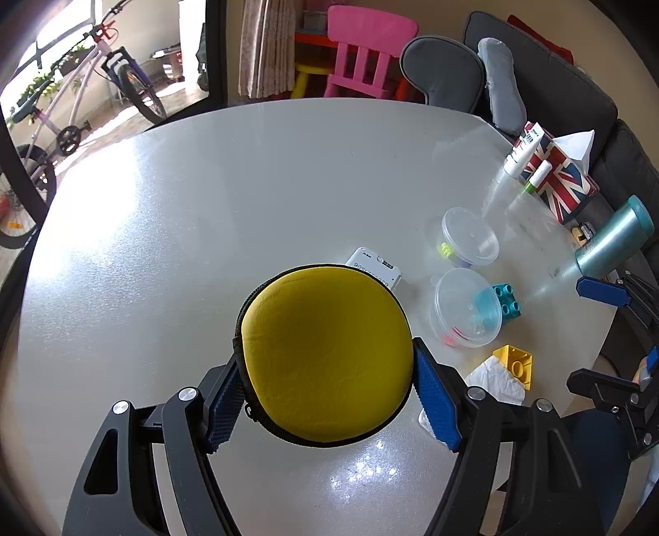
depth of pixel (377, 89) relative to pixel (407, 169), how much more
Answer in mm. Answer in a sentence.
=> Depth difference is 560 mm.
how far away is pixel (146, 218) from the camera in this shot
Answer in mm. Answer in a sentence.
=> That's 187 mm.
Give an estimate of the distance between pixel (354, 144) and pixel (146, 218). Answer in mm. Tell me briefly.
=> Estimated: 244 mm.
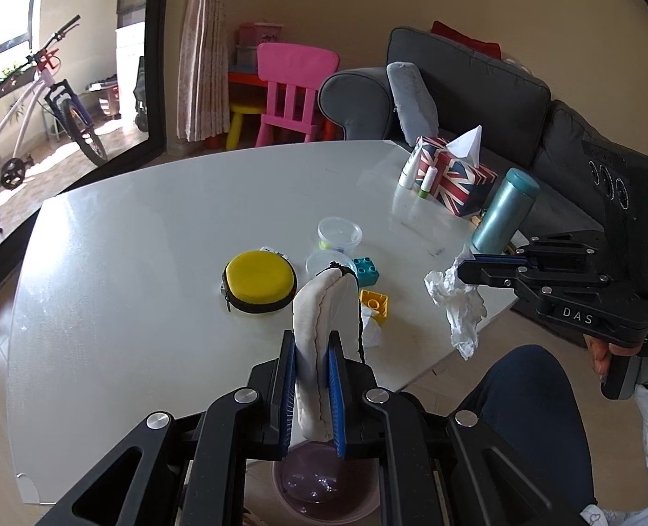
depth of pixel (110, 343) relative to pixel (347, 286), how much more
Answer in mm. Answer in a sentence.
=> Depth difference is 102 mm.
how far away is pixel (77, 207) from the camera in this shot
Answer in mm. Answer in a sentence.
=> That's 361 mm.
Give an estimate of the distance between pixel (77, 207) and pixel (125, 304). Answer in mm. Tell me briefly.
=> Estimated: 273 mm.
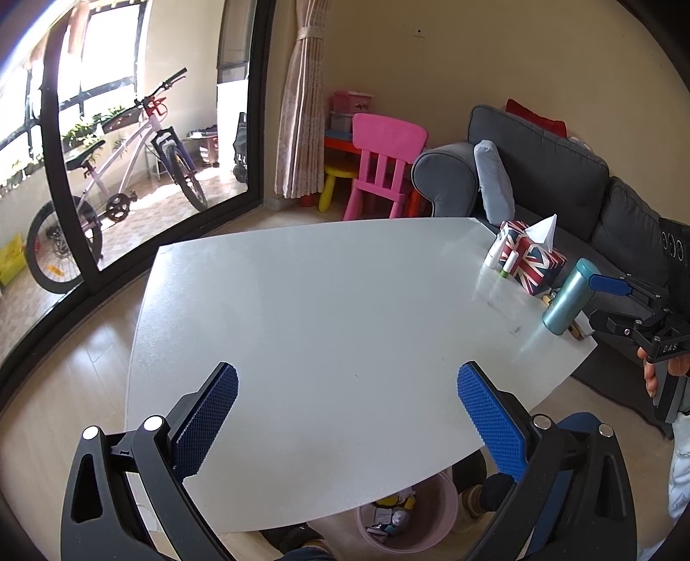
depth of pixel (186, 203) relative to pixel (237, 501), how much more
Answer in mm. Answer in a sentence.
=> Depth difference is 1326 mm.
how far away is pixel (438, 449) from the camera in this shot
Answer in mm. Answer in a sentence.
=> That's 264 mm.
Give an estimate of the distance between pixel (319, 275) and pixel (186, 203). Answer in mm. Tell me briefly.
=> Estimated: 1621 mm.
